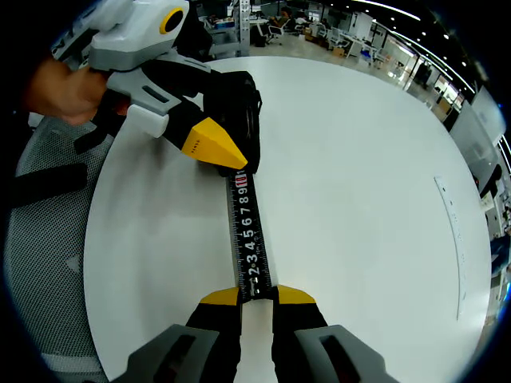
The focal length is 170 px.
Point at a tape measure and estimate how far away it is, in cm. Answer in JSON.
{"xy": [249, 250], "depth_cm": 11.6}
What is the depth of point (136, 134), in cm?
20.2
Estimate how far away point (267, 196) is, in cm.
15.7
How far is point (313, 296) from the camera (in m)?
0.121
